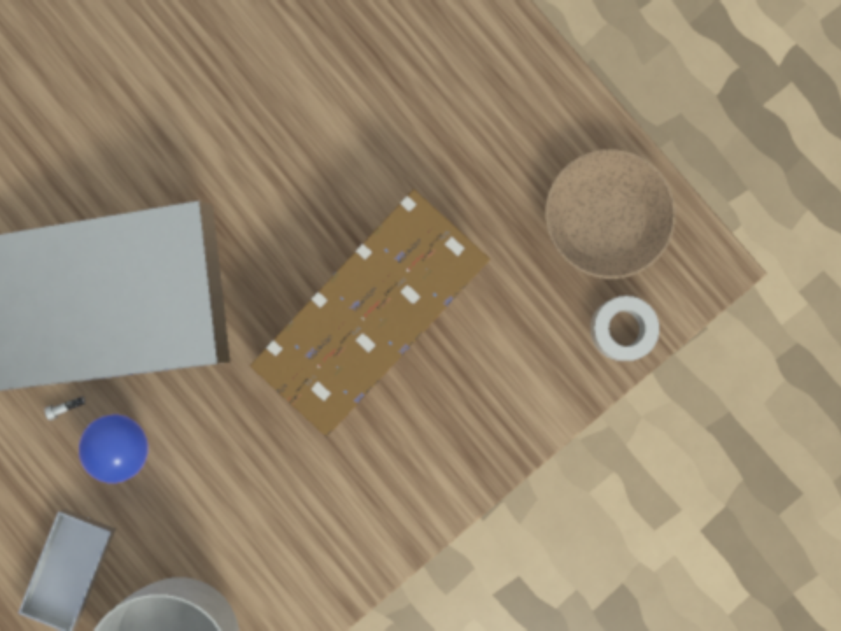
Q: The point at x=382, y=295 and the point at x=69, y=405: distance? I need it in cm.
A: Approx. 29 cm
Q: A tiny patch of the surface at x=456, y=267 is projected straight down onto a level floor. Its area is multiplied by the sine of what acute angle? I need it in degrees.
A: Approx. 90 degrees
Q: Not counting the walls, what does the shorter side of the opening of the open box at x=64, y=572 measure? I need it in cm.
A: Approx. 4 cm
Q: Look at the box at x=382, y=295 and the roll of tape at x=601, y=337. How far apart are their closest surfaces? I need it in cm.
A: Approx. 11 cm
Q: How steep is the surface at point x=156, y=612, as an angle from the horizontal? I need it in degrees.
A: Approx. 0 degrees
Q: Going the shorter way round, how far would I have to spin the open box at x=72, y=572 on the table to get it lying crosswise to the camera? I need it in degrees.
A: Approx. 69 degrees
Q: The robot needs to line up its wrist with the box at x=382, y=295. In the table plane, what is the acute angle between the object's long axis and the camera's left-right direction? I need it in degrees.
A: Approx. 47 degrees
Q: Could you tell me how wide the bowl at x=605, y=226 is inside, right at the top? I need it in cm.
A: Approx. 11 cm
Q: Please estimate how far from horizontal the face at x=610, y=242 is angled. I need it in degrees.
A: Approx. 0 degrees
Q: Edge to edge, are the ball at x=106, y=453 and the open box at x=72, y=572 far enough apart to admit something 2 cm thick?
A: Yes
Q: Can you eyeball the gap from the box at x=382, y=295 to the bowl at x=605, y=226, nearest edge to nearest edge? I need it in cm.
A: Approx. 6 cm
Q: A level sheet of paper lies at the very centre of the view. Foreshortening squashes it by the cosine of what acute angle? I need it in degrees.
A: Approx. 4 degrees
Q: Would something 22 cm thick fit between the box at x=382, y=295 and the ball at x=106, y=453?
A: No
